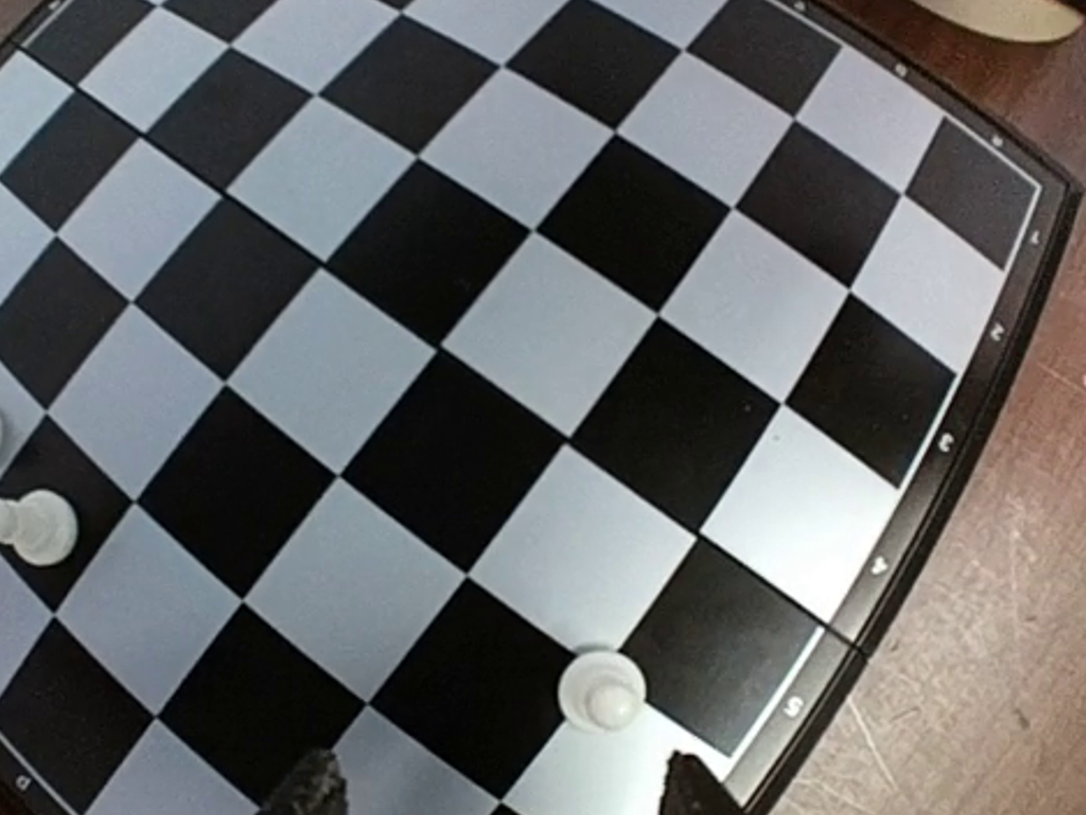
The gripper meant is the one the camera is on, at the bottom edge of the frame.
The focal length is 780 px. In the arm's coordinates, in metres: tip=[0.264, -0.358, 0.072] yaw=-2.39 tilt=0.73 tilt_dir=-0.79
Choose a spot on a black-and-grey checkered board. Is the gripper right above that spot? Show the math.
Black-and-grey checkered board: at (471, 297)
Spot straight below the gripper: (511, 740)
Gap right in the image ≈ -0.008 m
Gap up in the image ≈ 0.088 m
Image right, in the arm's axes = (cos(yaw), sin(yaw)) = (cos(-2.39), sin(-2.39)) = (-0.731, -0.683)
Image up, in the arm's axes = (-sin(yaw), cos(yaw)) = (0.683, -0.731)
Move = gap right * image right + gap up * image up = -0.008 * (-0.731, -0.683) + 0.088 * (0.683, -0.731) = (0.066, -0.059) m
Goal = tip + move = (0.264, -0.358) + (0.066, -0.059) = (0.330, -0.417) m
Length of the move = sqrt(0.066^2 + (-0.059)^2) = 0.089 m
Lined up (within 0.02 m)? 0.089 >= 0.02, so no
